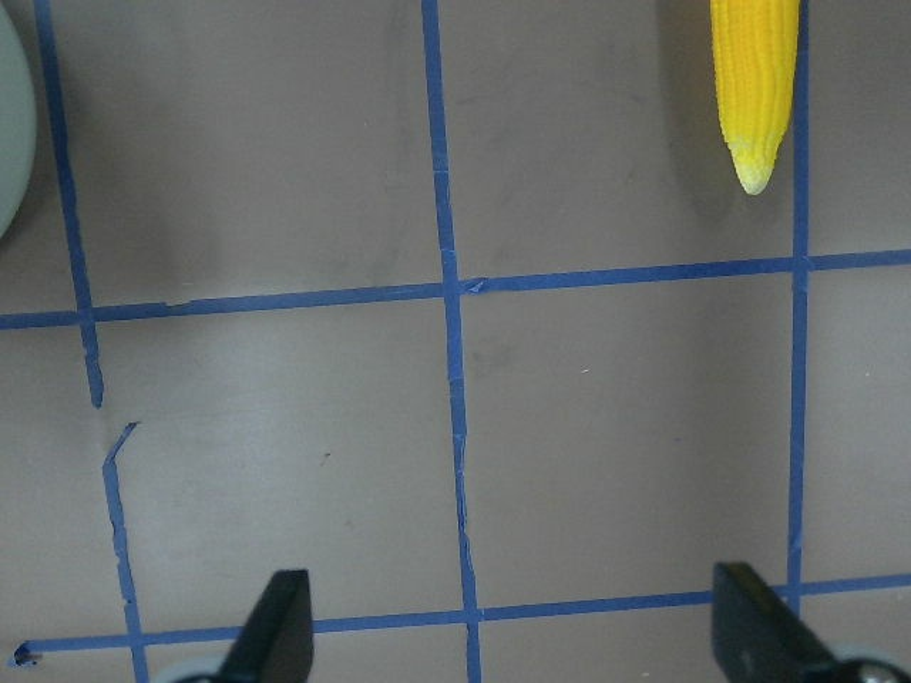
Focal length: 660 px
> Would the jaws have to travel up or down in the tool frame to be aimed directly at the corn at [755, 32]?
Up
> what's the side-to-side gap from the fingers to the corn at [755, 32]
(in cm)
Right: 16 cm
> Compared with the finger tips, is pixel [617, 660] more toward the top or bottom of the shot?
Bottom
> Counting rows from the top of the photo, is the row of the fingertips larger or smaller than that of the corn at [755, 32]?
Larger
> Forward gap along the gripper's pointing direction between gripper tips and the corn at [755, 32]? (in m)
0.25 m
